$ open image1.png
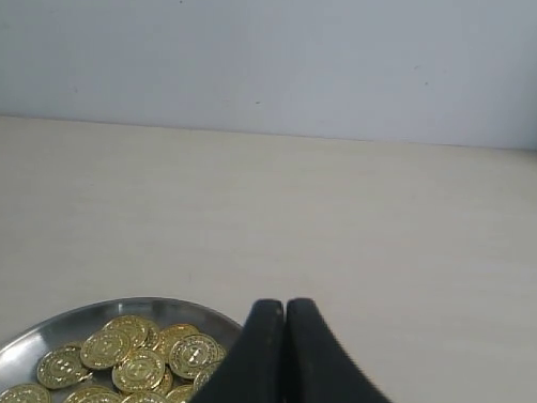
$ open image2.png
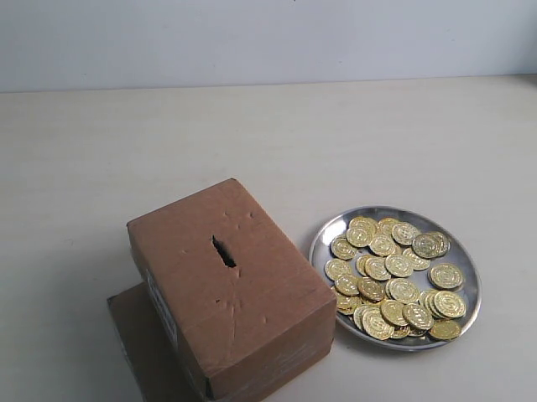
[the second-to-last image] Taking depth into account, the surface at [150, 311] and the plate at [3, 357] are 0.102 meters apart.
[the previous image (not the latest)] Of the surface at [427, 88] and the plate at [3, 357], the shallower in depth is the plate at [3, 357].
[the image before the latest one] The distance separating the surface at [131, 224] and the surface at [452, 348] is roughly 0.324 meters.
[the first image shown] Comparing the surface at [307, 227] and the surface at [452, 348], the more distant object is the surface at [307, 227].
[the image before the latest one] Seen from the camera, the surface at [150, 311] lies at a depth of 0.412 meters.
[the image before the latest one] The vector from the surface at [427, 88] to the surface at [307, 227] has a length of 0.248 meters.
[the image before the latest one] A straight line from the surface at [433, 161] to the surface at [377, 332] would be 0.316 meters long.
